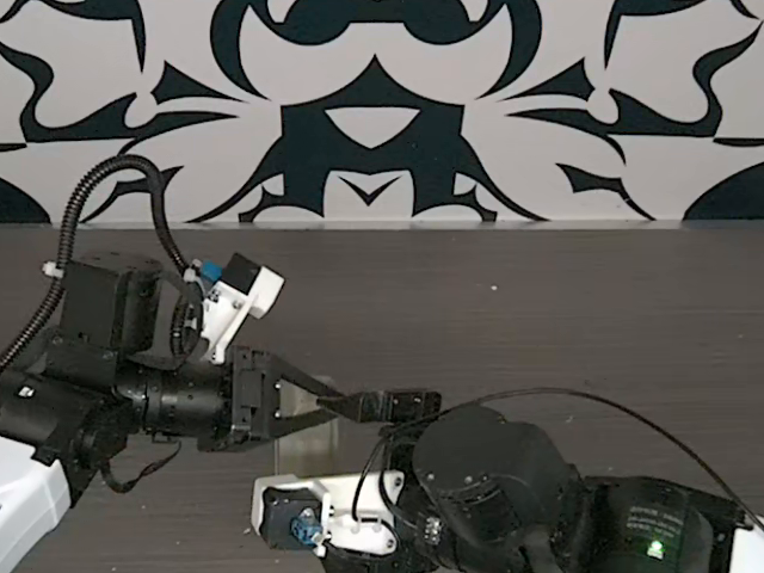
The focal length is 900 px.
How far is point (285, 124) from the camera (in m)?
1.159
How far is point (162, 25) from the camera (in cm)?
104.6
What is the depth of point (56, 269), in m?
0.595
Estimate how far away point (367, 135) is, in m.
1.167
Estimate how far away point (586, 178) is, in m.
1.221
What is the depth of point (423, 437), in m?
0.487
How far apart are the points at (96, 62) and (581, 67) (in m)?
0.585
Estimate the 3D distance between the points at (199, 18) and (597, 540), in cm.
78.0
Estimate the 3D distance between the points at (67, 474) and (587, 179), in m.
0.893
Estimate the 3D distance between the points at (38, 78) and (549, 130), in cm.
64.1
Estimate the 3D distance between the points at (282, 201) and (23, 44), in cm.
37.7
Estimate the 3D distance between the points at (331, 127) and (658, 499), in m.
0.783
